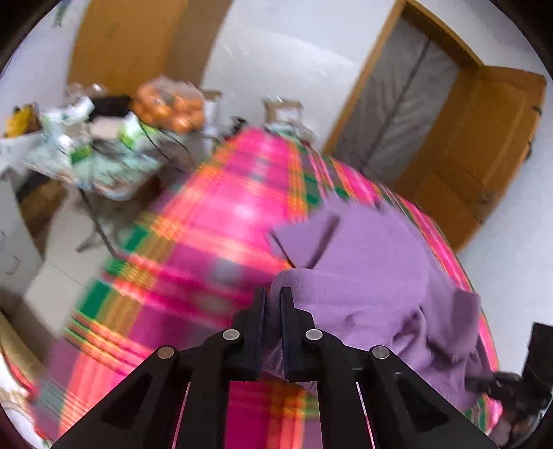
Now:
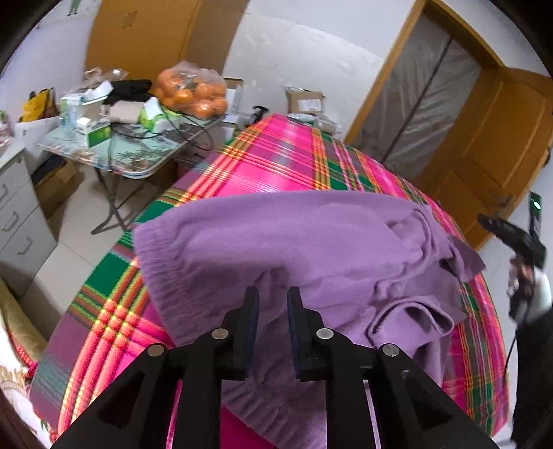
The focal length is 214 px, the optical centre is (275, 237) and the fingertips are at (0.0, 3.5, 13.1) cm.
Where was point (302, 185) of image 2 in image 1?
[279, 203]
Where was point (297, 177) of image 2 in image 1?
[273, 195]
